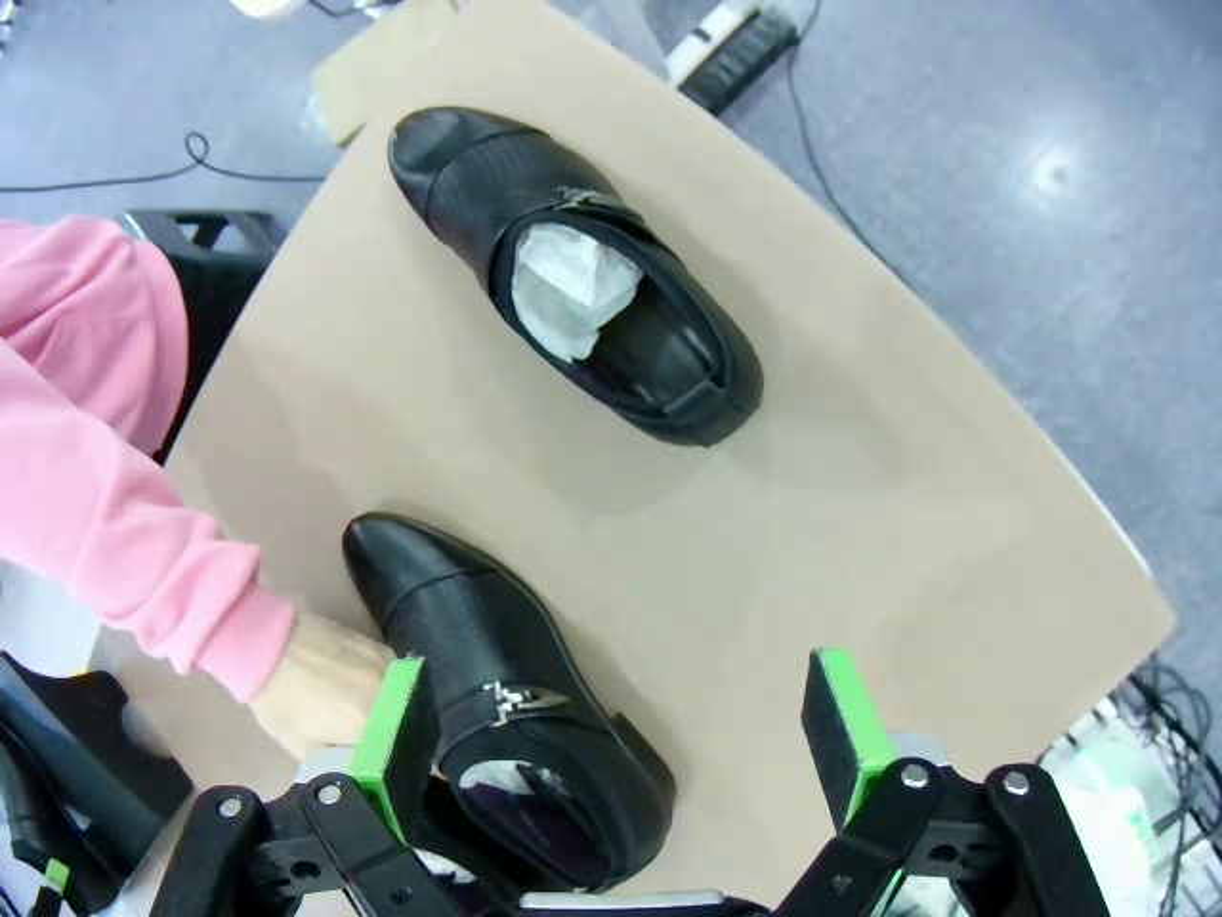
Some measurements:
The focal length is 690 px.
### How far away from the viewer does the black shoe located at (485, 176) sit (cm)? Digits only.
33

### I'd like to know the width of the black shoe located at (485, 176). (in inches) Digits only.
3

